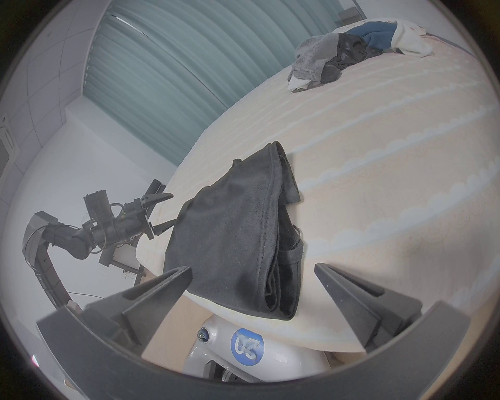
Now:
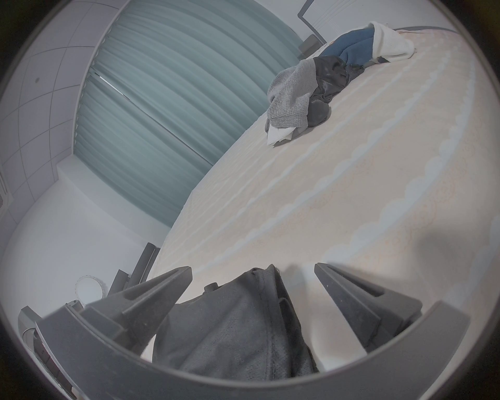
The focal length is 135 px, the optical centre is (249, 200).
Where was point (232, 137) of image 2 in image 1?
[252, 83]
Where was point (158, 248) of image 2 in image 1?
[164, 185]
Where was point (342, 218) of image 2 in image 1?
[322, 124]
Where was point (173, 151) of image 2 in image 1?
[190, 90]
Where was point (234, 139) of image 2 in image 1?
[254, 85]
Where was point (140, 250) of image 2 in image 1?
[146, 186]
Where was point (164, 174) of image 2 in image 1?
[178, 112]
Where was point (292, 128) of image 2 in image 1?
[308, 80]
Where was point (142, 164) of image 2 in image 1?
[156, 101]
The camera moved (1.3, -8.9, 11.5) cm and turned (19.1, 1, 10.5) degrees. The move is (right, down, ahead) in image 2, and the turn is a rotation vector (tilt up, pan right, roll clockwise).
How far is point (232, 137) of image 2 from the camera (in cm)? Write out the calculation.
In image 1: (252, 83)
Lens distortion: too large to triangulate
Estimated depth ~ 140.2 cm
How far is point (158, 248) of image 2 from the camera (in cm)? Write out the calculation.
In image 1: (164, 185)
Lens distortion: too large to triangulate
Estimated depth ~ 196.8 cm
